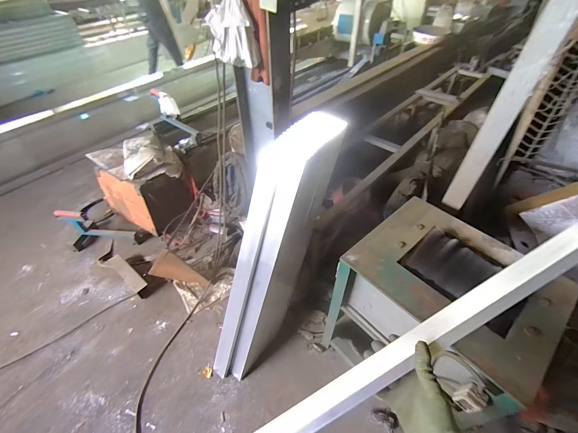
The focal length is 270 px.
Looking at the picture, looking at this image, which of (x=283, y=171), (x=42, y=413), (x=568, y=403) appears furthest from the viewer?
(x=42, y=413)

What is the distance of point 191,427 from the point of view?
1205mm

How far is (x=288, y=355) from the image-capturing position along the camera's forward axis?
56.03 inches

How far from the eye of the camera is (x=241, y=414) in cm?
123.5

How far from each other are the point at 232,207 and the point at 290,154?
2.967 feet

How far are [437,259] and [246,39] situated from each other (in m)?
1.01

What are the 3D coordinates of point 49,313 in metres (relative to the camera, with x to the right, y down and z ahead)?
(-1.346, 0.547, 1.514)

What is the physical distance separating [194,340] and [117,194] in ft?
3.44

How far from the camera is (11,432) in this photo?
117.0cm

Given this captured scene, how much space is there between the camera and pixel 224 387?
1.29 metres

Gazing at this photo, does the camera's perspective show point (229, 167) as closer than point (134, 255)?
Yes

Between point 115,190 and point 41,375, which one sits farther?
point 115,190

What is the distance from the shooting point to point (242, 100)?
126.0 centimetres

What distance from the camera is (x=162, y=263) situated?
148.9 centimetres

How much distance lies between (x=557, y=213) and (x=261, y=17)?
1.63 meters

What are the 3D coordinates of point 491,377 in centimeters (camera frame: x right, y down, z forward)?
(52.3, 41.6, 70.0)

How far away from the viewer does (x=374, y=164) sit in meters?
1.67

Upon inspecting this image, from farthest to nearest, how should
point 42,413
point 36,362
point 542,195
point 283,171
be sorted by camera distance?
point 542,195 → point 36,362 → point 42,413 → point 283,171

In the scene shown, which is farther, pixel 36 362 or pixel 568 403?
pixel 36 362

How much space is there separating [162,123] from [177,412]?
179.4 centimetres

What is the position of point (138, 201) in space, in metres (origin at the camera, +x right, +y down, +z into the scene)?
(-0.935, -0.093, 1.675)

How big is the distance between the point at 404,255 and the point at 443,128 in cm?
194.1

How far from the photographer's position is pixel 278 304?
1243 millimetres
